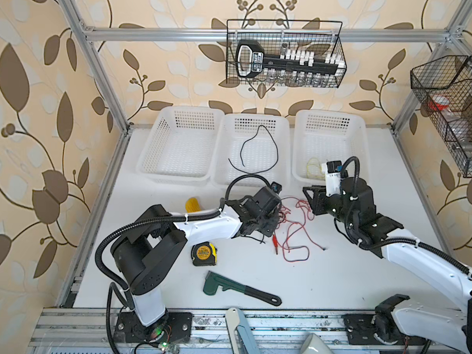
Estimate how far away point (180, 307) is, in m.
0.793
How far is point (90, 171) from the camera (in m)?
1.016
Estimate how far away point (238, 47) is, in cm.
82.1
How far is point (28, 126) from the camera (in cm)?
72.0
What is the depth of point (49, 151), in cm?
79.9
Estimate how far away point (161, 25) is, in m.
0.926
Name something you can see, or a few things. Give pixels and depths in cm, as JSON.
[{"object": "red cable", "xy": [302, 224], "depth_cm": 93.8}, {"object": "yellow cable", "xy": [307, 164], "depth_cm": 108.0}, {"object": "black socket set holder", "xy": [251, 62], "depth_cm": 86.1}, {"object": "yellow corn cob toy", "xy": [192, 204], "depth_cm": 94.7}, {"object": "yellow black tape measure", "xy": [203, 253], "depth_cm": 85.4}, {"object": "green black pipe wrench", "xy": [212, 281], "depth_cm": 81.9}]
